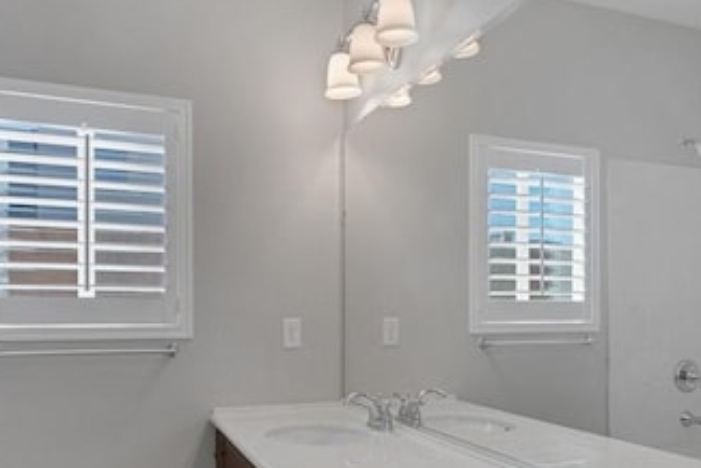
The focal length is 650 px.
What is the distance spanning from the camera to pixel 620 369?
138cm

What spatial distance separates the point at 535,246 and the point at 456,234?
386mm

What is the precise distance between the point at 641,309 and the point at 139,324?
190 cm

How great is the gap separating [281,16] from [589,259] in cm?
197

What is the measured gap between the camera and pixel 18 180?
2.46 meters

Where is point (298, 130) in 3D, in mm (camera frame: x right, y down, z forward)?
(-222, -440, 2913)

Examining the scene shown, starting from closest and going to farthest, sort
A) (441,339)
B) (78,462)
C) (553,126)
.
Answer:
(553,126)
(441,339)
(78,462)

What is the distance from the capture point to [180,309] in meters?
2.62

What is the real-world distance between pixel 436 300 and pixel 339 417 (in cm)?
75

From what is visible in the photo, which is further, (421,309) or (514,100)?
(421,309)

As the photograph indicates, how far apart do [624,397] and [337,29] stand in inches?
87.8

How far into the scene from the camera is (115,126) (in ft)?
8.64

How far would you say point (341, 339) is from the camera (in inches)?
113

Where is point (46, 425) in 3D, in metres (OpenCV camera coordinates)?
(-1.14, 0.73, 2.42)

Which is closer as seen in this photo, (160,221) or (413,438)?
(413,438)

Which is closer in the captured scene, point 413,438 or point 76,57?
point 413,438

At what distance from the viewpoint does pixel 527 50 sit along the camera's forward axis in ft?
5.77

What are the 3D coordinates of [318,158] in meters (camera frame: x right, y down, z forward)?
(-0.14, -0.32, 2.93)

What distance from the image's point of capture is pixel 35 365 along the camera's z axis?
2.43 metres

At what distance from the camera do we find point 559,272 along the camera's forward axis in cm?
159

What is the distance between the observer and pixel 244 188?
2.79 meters

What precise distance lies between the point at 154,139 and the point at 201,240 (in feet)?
1.44

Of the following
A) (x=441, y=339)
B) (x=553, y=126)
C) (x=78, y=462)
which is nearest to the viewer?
(x=553, y=126)
